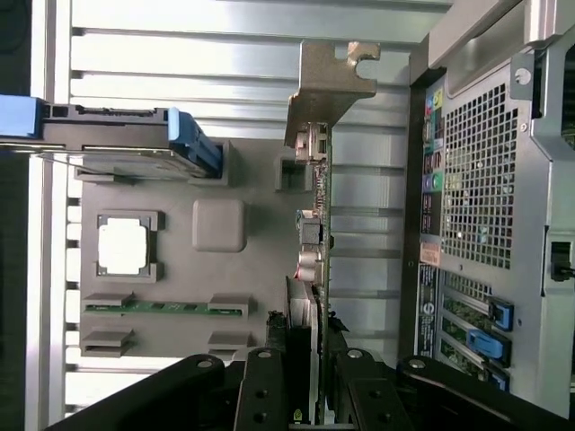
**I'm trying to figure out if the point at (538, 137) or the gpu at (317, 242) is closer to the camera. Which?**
The gpu at (317, 242).

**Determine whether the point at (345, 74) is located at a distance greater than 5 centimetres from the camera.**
Yes.

